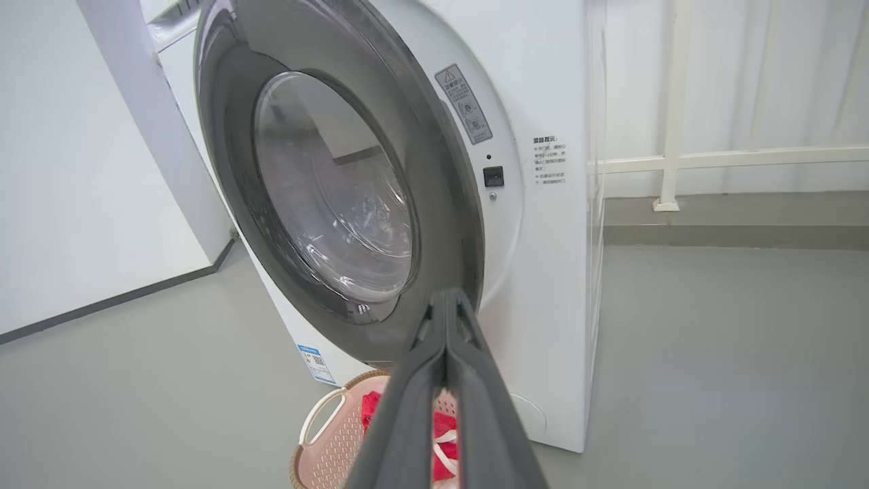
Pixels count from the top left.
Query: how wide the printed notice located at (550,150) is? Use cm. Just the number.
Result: 3
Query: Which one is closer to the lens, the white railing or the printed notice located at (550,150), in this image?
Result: printed notice
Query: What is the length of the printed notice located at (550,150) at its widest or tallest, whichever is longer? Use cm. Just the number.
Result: 5
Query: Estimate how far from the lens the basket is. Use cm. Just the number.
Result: 51
